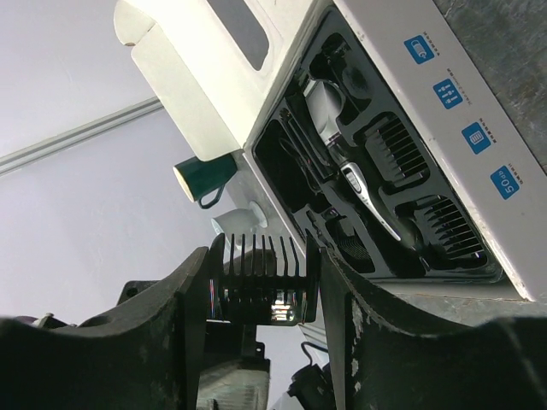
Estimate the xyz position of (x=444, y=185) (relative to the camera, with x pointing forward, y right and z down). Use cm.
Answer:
(19.1, 9.9, -1.2)

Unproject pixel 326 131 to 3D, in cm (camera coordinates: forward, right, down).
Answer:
(27.4, 4.4, -6.1)

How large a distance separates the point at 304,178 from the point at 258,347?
0.210 meters

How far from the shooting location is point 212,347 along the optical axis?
0.741 feet

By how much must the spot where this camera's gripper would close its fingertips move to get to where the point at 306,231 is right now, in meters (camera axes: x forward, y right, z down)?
(0.260, 0.044, 0.010)

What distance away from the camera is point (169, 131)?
939 mm

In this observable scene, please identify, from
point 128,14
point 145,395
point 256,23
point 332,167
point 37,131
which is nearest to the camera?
point 145,395

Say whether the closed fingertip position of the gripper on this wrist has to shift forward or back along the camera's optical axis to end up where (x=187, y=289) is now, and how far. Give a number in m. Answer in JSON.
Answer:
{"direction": "back", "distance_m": 0.055}

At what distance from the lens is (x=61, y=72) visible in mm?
663

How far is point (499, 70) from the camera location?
0.188 meters

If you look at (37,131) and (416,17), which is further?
(37,131)

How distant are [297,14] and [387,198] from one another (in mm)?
141

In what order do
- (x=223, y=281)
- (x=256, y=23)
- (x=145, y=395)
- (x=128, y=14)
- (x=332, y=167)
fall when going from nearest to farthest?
(x=145, y=395) < (x=223, y=281) < (x=256, y=23) < (x=332, y=167) < (x=128, y=14)

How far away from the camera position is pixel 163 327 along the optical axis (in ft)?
0.234

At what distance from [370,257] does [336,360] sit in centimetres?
22.1

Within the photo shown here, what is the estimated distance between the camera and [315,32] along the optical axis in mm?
222

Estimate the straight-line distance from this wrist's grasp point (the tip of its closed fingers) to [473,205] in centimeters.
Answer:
11.2

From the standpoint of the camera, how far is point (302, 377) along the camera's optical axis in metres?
0.590

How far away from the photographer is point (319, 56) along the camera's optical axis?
0.785 feet

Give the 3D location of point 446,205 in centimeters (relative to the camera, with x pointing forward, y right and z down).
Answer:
(20.8, 10.9, 0.0)

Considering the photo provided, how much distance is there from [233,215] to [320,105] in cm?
45.0

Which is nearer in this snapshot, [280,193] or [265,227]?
[280,193]

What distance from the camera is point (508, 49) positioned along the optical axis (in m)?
0.180

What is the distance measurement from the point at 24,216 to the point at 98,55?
0.439 m

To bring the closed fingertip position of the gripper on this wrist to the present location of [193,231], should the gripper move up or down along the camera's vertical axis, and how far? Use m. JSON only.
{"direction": "down", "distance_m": 0.050}

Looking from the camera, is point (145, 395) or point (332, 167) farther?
point (332, 167)

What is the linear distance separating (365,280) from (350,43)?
0.156 metres
